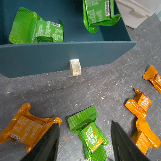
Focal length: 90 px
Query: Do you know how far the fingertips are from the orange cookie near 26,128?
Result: 118 millimetres
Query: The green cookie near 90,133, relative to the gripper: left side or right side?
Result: Right
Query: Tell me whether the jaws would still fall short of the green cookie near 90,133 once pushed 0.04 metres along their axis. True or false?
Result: True
